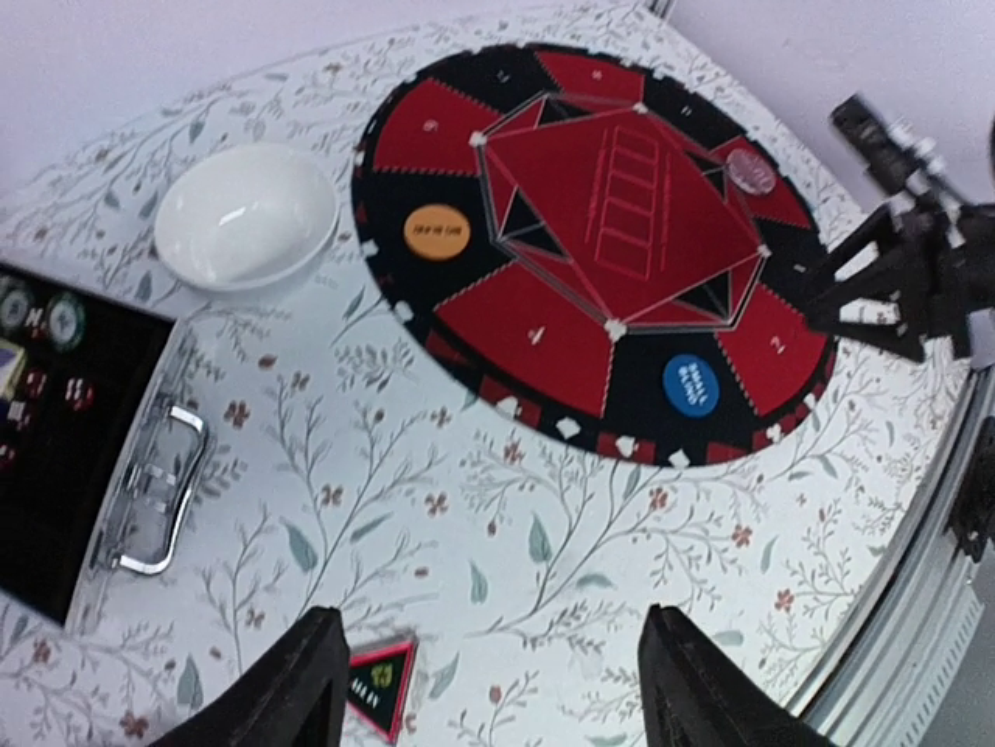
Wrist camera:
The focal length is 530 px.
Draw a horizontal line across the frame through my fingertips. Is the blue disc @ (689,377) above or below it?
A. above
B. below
A.

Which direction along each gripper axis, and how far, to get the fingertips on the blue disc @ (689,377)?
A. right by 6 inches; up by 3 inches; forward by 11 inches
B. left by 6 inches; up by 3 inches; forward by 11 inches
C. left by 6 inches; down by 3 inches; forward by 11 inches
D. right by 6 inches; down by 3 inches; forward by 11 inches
D.

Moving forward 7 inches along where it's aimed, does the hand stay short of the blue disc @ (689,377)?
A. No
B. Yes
B.

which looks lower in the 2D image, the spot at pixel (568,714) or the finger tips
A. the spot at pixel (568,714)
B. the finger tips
A.

